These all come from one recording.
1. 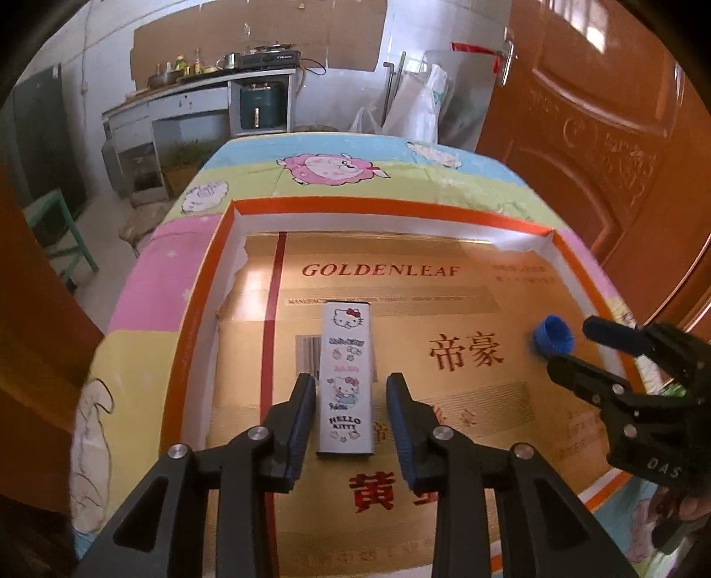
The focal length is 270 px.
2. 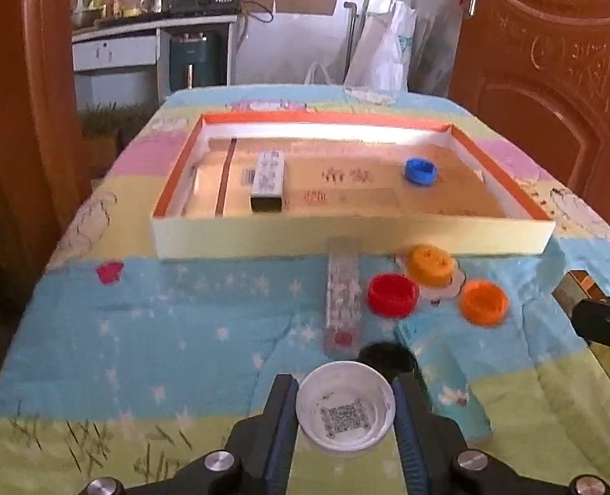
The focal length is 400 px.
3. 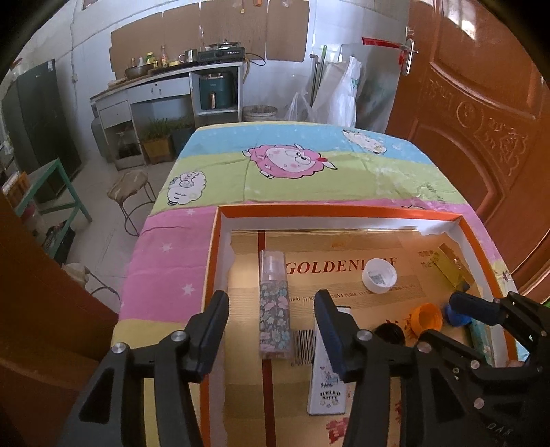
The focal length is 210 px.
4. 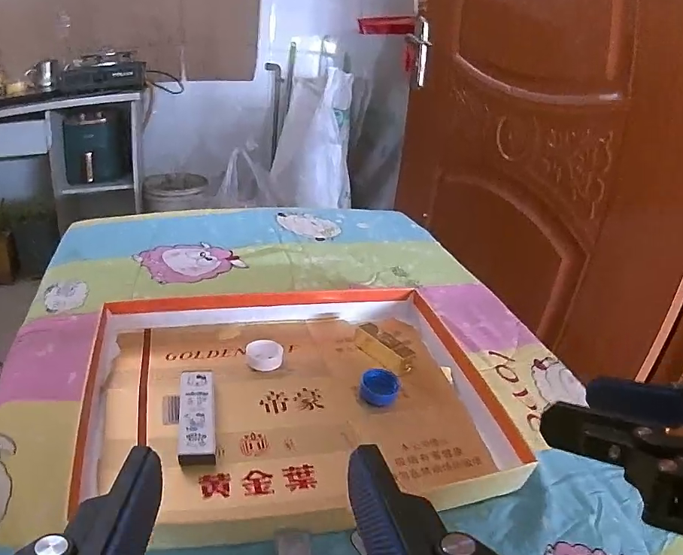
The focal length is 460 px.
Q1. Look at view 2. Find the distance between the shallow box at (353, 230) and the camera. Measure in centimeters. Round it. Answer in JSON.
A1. {"result_cm": 26}

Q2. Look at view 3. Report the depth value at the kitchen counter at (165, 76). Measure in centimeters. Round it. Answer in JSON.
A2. {"result_cm": 92}

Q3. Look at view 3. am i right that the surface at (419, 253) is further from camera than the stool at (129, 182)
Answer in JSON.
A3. {"result": false}

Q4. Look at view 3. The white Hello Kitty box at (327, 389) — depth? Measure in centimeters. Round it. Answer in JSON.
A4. {"result_cm": 11}

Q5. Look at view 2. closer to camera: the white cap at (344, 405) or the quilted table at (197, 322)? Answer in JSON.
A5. {"result": "white cap"}

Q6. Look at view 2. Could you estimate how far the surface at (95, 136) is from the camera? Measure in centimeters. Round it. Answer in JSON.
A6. {"result_cm": 171}

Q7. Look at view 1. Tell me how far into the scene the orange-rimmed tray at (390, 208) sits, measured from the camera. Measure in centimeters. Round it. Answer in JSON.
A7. {"result_cm": 19}

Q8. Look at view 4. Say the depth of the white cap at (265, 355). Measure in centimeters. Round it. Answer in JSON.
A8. {"result_cm": 37}

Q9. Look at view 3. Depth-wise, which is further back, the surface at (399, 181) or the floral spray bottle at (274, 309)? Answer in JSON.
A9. {"result": "surface at (399, 181)"}

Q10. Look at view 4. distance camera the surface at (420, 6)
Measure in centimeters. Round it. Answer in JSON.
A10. {"result_cm": 103}

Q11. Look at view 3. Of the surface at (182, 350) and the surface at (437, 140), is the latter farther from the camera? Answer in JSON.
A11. {"result": true}

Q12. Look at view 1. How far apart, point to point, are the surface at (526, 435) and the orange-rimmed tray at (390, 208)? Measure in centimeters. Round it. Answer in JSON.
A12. {"result_cm": 18}

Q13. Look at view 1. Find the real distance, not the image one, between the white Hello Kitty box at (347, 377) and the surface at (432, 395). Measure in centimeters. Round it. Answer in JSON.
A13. {"result_cm": 5}

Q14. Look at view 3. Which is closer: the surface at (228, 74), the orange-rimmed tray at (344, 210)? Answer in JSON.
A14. {"result": "orange-rimmed tray at (344, 210)"}

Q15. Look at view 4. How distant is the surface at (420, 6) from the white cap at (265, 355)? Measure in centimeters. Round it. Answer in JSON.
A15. {"result_cm": 104}

